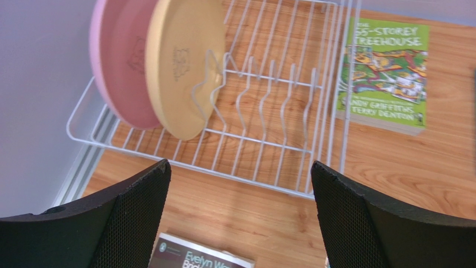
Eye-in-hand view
**From the jaws, how far left or right is the dish rack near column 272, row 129?**
right 48 mm

**From the jaws, how far left or right is the pink plate near column 121, row 16?**
left 120 mm

**From the jaws, how far left or right is the tan-yellow plate near column 187, row 26?**
left 69 mm

**How far to go forward till I'm level with the dish rack?**
approximately 174 mm

**how far ahead along the gripper direction is the pink plate near column 121, row 16**
approximately 162 mm

**I need the approach-axis distance from the fingertips to the tan-yellow plate near column 187, row 26.**
approximately 218 mm

